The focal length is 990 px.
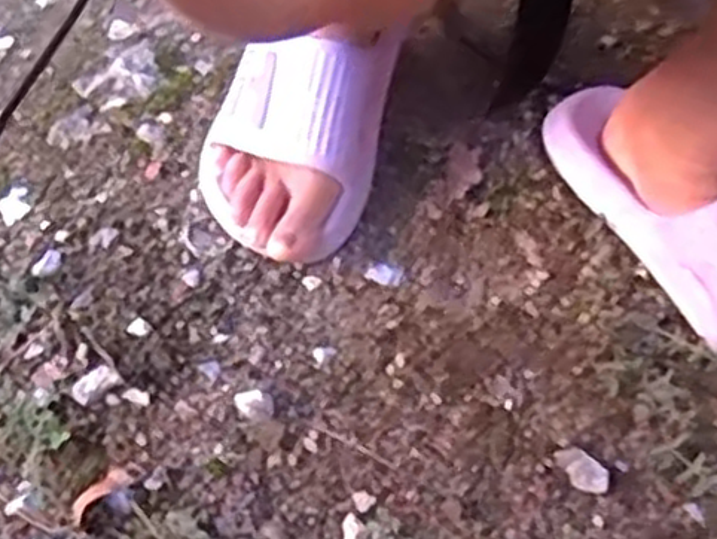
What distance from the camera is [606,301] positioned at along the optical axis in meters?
0.605

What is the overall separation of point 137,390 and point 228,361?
5.6 cm

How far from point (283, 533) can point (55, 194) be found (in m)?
0.282

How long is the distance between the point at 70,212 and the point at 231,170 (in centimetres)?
11.2

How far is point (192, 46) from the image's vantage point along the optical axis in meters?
0.747

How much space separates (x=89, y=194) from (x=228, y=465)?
0.222 meters

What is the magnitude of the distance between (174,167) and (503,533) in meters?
0.321

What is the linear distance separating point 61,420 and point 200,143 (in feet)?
0.749

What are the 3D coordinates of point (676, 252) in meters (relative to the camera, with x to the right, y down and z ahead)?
(0.180, -0.010, 0.590)

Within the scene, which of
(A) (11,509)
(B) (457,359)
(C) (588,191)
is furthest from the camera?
(C) (588,191)

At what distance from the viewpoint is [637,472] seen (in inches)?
21.50

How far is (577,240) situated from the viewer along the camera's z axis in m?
0.635

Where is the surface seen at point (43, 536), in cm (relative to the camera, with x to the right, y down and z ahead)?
(-16.6, 14.1, 50.9)

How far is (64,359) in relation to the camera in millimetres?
569

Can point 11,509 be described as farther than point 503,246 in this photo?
No

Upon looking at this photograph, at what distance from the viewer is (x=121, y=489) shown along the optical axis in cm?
52.2

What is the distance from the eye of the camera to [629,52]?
748 millimetres

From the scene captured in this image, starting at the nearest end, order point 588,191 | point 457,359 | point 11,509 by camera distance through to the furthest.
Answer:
1. point 11,509
2. point 457,359
3. point 588,191

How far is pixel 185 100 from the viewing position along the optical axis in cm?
70.5

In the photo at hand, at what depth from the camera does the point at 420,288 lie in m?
0.613

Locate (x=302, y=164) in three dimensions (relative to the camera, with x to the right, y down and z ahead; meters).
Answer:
(-0.036, -0.067, 0.629)

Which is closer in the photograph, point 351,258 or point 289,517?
point 289,517

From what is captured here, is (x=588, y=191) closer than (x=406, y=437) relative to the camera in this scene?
No
